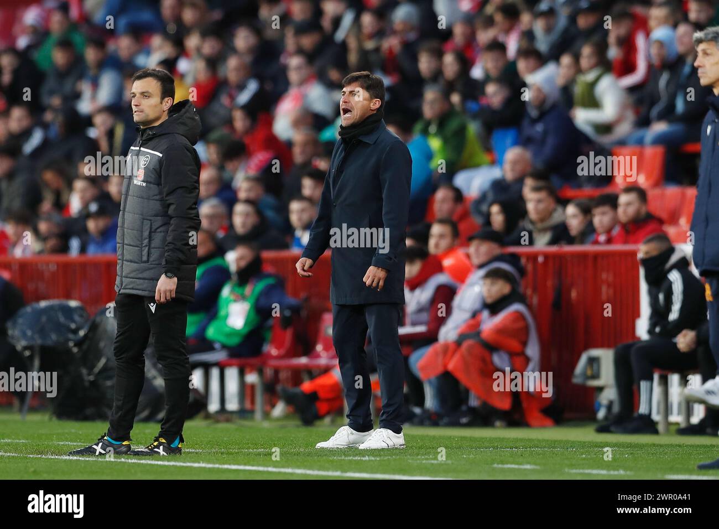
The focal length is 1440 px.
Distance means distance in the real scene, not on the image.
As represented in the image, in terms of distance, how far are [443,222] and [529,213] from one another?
836 mm

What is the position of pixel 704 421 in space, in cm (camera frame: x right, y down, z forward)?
(285, 130, 1189)

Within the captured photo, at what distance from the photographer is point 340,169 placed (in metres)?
9.39

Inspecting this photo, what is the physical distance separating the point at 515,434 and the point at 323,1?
11.0m

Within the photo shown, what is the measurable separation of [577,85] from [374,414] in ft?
17.0

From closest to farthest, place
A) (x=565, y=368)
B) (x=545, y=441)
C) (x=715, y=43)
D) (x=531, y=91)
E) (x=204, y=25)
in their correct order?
(x=715, y=43) < (x=545, y=441) < (x=565, y=368) < (x=531, y=91) < (x=204, y=25)

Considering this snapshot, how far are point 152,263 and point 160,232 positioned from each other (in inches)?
7.4

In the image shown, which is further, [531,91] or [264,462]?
[531,91]

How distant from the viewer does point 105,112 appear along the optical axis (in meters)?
20.6

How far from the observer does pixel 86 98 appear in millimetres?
23094

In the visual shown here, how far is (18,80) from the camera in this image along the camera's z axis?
23.9 m

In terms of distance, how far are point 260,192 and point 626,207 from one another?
17.3 feet

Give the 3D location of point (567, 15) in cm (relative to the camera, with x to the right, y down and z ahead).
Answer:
(259, -310, 1794)

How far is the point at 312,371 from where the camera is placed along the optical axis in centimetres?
1438

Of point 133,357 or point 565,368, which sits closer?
point 133,357

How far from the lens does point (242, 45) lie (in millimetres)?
20844

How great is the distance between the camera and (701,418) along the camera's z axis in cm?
1225

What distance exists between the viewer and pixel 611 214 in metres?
13.5

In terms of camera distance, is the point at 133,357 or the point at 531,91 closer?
the point at 133,357

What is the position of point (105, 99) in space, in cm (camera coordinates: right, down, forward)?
(-394, -255, 2241)

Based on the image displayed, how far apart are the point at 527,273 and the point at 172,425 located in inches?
230

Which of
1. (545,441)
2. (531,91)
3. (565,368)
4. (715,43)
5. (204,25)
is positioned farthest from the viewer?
(204,25)

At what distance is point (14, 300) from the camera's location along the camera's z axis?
15812 millimetres
